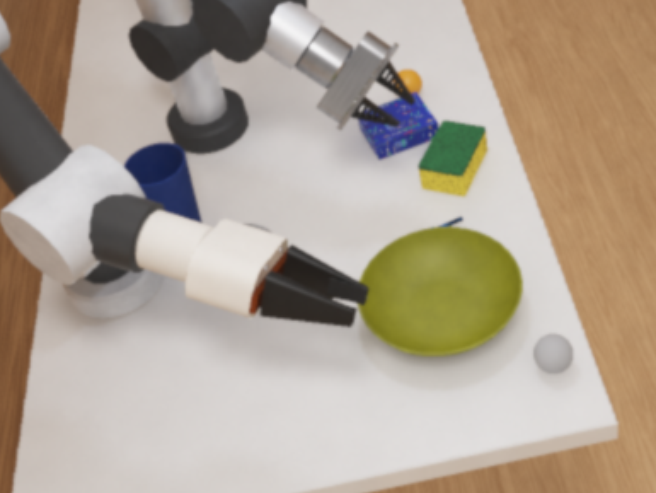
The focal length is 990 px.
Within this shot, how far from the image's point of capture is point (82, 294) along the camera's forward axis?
3.723 feet

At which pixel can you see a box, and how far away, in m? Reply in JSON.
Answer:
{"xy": [409, 130], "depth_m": 1.234}

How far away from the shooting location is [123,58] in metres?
1.506

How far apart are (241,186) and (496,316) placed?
1.300ft

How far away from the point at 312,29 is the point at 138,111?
482mm

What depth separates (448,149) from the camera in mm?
1178

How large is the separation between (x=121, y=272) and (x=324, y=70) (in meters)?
0.334

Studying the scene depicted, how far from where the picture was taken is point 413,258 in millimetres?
1100

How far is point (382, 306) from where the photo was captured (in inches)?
42.03

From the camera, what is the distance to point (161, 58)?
121.5 centimetres

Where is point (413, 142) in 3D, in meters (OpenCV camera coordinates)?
(0.108, -0.131, 1.245)

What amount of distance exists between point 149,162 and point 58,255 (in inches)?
13.75

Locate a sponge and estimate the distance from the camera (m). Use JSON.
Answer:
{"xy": [454, 157], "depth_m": 1.166}

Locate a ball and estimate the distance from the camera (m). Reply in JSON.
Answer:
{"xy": [552, 353], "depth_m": 0.956}

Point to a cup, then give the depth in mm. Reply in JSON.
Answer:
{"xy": [159, 168], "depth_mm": 1194}

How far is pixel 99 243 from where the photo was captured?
86.4 cm

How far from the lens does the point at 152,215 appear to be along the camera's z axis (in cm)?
86.9

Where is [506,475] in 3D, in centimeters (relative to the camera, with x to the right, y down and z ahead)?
(34.2, 43.5, 188.4)
